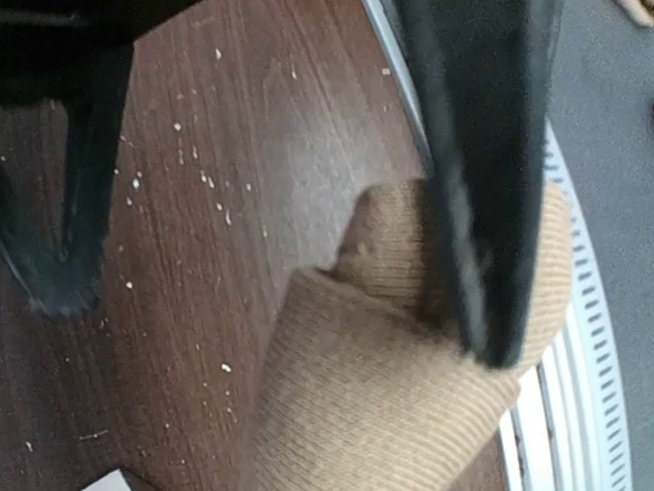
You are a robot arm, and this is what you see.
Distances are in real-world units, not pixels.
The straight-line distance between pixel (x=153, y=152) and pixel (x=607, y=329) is 354 mm.
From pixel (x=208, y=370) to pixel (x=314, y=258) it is 89 mm.
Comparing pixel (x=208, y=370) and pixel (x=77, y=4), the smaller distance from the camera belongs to pixel (x=77, y=4).
